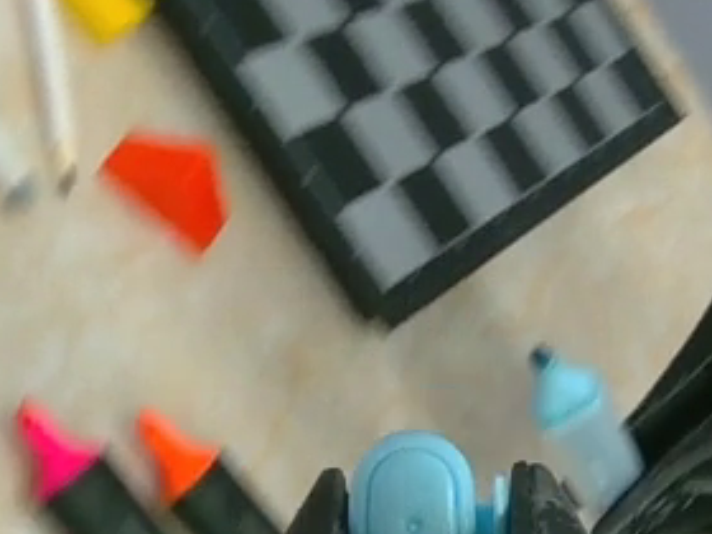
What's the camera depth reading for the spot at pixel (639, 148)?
24.1 in from the camera.
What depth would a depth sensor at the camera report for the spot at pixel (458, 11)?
The depth is 22.0 in.
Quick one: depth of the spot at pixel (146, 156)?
Estimated at 16.2 in.
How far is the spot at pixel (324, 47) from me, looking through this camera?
19.0 in or so.
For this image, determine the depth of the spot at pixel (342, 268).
Looks like 17.2 in.
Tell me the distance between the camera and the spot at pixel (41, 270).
The spot at pixel (41, 270) sits about 14.9 in away.
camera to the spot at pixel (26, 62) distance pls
Close to 16.2 in.
